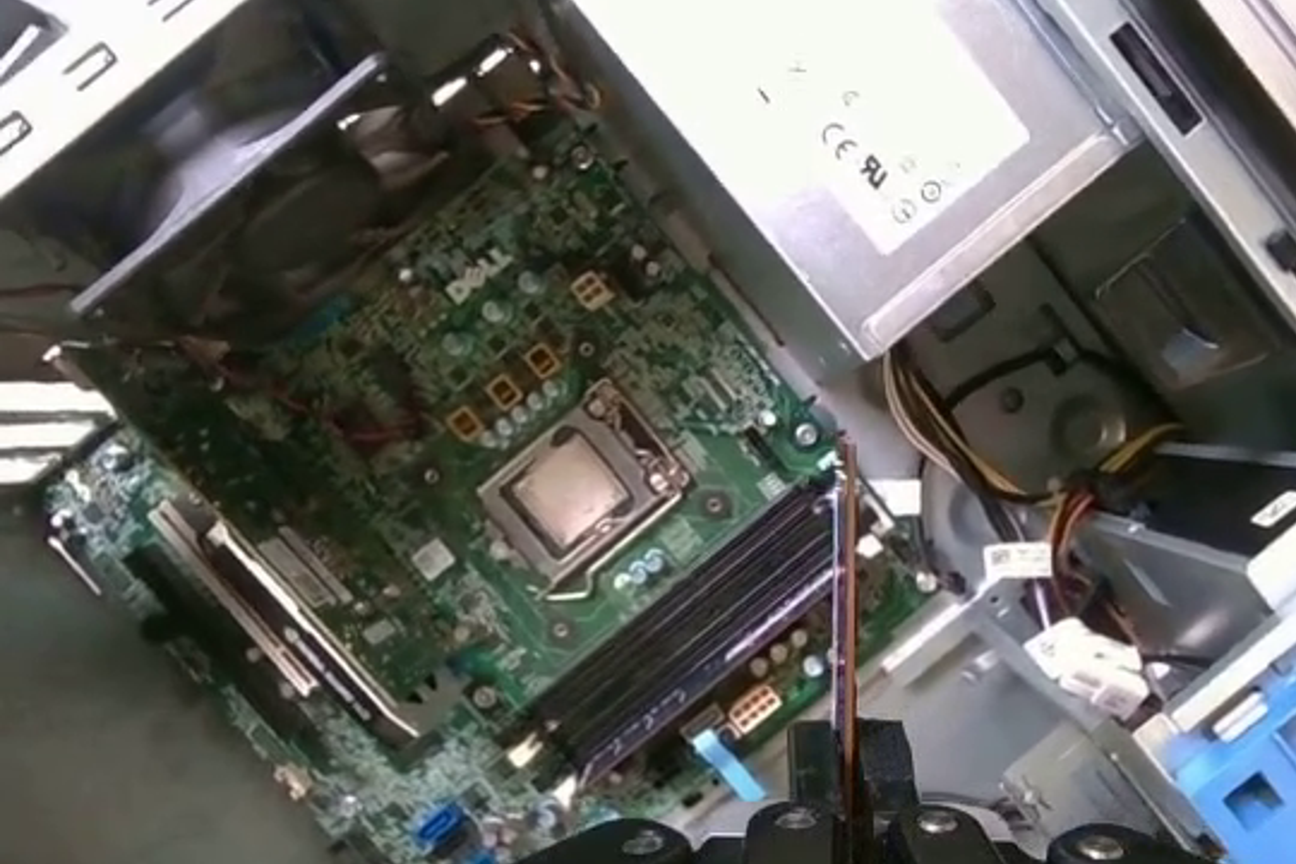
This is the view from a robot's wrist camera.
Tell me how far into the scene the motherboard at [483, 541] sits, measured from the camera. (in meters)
Roughly 0.356 m from the viewpoint.
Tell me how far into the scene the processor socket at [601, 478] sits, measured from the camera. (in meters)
Roughly 0.351 m from the viewpoint.
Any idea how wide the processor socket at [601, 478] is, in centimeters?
About 6.7 cm.
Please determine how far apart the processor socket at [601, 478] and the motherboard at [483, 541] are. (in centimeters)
About 5.1 cm apart.
